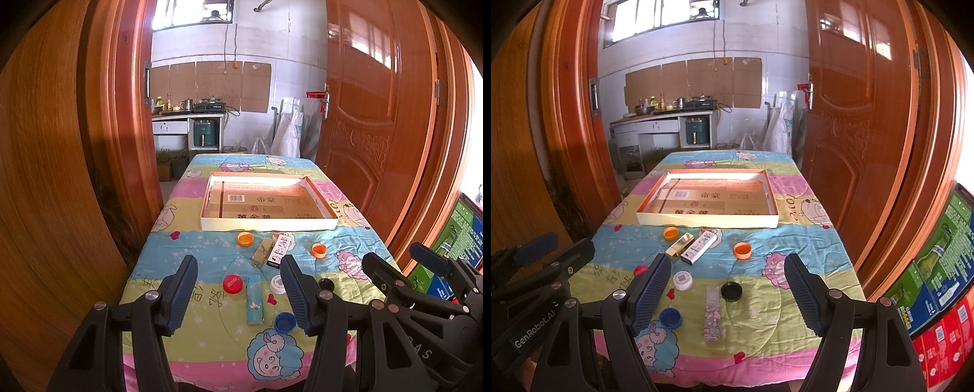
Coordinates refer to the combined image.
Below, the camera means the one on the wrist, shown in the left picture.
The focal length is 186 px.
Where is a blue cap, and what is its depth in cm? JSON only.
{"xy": [284, 322], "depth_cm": 21.4}
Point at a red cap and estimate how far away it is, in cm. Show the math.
Position in the image: (232, 284)
Edges: (222, 284), (243, 284)
Size in pixels = 243 − 222 = 21 px
Actual size ≈ 3.1 cm
Depth = focal length × actual size ÷ size in pixels = 186 × 3.1 ÷ 21 = 27.5 cm
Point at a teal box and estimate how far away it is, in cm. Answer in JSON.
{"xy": [254, 300], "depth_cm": 24.4}
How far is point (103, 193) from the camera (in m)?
0.260
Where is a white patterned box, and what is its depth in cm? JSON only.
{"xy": [281, 250], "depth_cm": 32.6}
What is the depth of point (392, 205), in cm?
55.1
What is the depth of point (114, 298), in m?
0.226
